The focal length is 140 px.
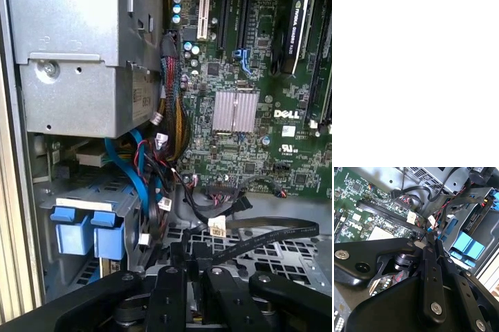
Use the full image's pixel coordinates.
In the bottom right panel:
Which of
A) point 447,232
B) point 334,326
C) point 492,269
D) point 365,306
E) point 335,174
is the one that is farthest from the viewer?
point 492,269

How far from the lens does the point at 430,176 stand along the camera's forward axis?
0.726ft

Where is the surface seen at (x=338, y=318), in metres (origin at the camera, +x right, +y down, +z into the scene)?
(-0.170, 0.149, 0.306)

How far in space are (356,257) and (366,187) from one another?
9.46 inches

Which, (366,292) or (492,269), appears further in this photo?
(492,269)

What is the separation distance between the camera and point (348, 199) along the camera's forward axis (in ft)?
0.89

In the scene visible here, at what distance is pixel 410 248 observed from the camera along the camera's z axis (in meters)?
0.11

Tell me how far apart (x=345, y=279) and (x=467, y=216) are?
184 millimetres

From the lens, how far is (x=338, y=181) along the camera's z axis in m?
0.26

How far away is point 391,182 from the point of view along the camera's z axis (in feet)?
0.94

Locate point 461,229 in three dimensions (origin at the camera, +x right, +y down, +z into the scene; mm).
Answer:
(70, -31, 208)

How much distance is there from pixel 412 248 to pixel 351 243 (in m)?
0.04

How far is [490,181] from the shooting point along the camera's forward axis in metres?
0.19

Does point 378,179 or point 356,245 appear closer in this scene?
point 356,245

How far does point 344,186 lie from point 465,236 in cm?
23.9

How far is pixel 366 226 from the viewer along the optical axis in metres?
0.30

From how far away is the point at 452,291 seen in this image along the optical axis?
0.09 m

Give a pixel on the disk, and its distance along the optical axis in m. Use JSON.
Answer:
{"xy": [478, 219], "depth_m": 0.198}
